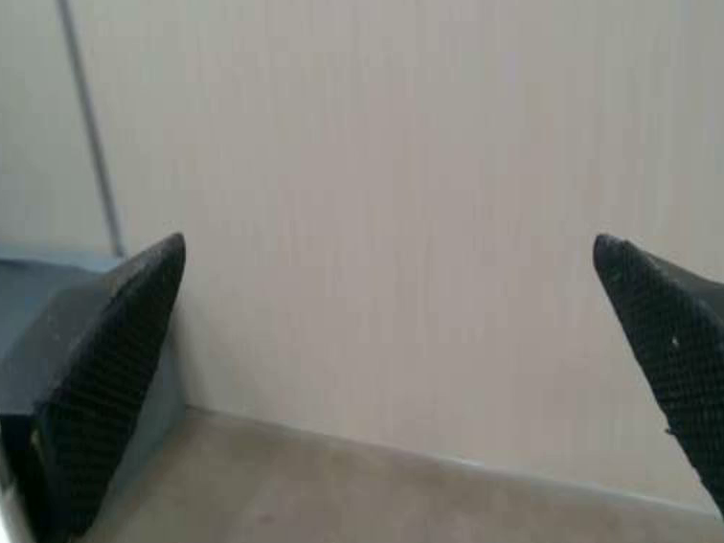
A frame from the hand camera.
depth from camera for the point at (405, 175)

Roughly 72.0 centimeters

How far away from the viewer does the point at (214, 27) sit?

Roughly 73.8 centimeters

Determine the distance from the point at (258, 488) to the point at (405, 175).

Roughly 55.2 centimeters

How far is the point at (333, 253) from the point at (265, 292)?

Roughly 17.3 centimeters

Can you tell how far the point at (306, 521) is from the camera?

Roughly 85.5 centimeters

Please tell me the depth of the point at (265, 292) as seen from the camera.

Roughly 90.9 centimeters

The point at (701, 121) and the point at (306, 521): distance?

Roughly 75.5 centimeters

